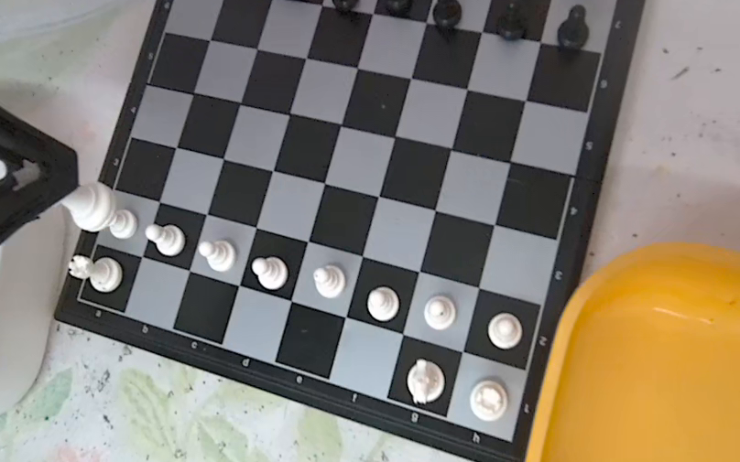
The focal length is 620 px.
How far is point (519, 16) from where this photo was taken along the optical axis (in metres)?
0.338

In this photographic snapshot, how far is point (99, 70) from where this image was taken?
0.414m

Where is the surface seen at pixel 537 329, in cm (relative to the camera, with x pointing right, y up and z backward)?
(8.3, -4.7, -30.4)

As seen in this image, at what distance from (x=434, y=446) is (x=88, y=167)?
0.272 m

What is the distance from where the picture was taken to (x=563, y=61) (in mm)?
333

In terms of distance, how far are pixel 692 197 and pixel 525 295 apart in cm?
10.1

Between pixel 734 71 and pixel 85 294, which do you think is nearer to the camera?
pixel 734 71

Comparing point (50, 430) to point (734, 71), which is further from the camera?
point (50, 430)

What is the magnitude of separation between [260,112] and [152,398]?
0.168 meters

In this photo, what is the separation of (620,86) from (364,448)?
22.3 cm

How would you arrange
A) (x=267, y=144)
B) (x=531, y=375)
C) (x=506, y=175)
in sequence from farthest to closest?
(x=267, y=144) → (x=506, y=175) → (x=531, y=375)

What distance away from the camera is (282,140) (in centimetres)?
35.6

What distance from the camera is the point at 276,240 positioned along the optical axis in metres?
0.342

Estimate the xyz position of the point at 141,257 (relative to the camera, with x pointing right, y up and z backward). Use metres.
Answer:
(-0.132, -0.016, -0.357)

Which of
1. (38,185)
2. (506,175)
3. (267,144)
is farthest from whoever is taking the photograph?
(267,144)

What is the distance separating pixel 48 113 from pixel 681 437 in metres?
0.418

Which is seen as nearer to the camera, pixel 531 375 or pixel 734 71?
pixel 531 375

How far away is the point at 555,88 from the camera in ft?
1.084

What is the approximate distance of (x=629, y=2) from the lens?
0.333 meters

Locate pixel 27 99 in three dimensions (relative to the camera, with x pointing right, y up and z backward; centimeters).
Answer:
(-23.0, 8.1, -42.1)

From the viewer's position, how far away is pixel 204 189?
1.176 feet

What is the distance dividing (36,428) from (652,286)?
35.3cm

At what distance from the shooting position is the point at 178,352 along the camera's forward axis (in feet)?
1.112
